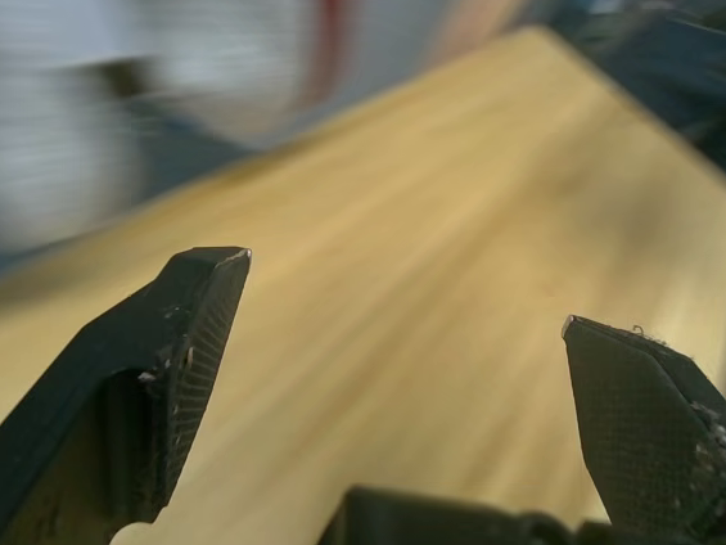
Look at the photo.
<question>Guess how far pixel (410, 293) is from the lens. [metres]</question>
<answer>About 0.252 metres.</answer>
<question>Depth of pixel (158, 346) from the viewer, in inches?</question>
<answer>About 2.5 inches.</answer>
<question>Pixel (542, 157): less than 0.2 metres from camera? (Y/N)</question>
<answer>N.</answer>
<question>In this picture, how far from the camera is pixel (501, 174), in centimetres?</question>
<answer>About 33.4 centimetres.</answer>
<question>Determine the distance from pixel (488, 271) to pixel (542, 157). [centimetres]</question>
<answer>About 13.4 centimetres.</answer>
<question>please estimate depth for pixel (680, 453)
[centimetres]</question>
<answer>About 6.8 centimetres.</answer>
